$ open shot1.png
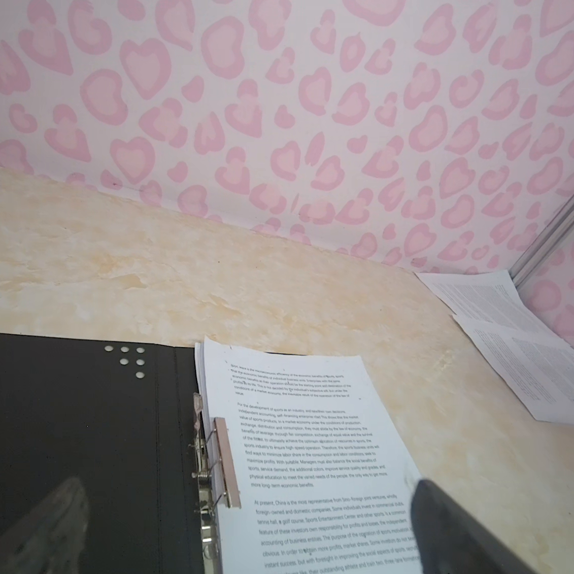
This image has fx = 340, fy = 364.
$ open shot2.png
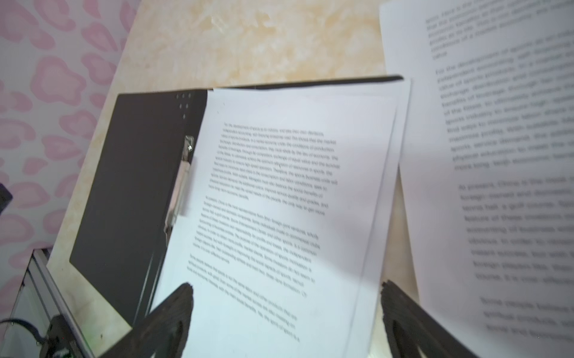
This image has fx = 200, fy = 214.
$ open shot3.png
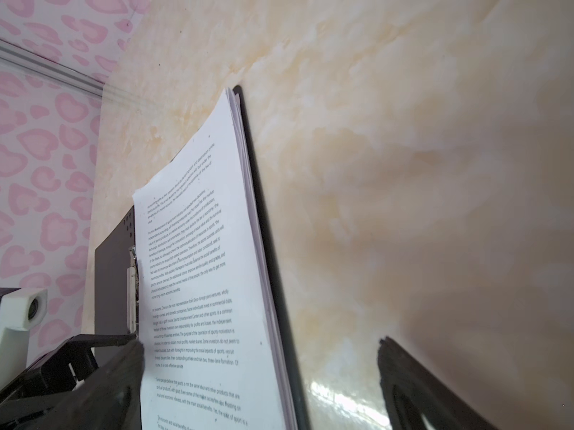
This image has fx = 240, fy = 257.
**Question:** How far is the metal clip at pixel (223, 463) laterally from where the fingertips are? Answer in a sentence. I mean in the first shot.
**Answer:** My estimate is 0.6 inches left.

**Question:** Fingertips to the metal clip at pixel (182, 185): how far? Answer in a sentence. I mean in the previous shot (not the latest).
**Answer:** Distance is 7.2 inches.

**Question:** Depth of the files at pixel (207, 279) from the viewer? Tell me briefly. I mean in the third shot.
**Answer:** Roughly 8.0 inches.

